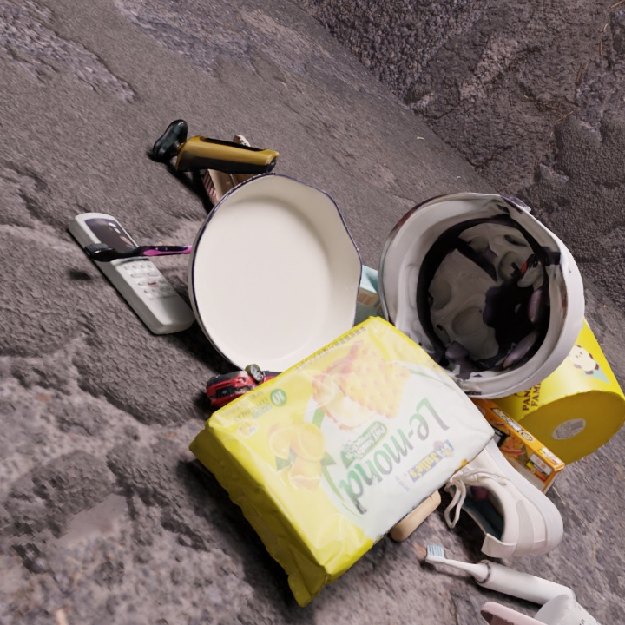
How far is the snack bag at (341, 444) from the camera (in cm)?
67.4
